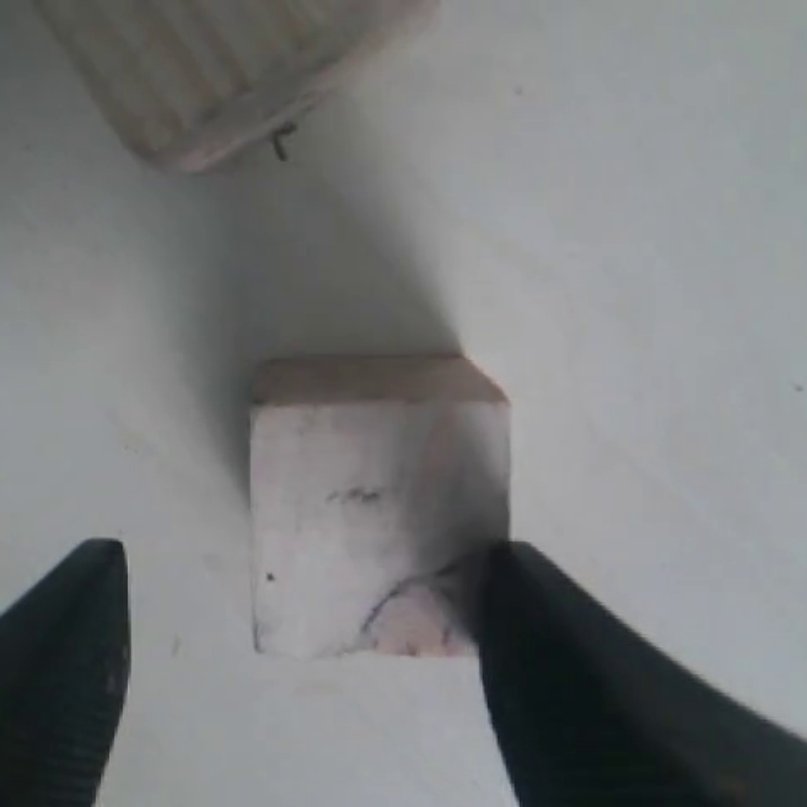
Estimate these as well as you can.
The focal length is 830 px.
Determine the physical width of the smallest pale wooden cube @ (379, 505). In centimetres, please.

4 cm.

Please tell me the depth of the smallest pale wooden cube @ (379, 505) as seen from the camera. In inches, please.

5 in.

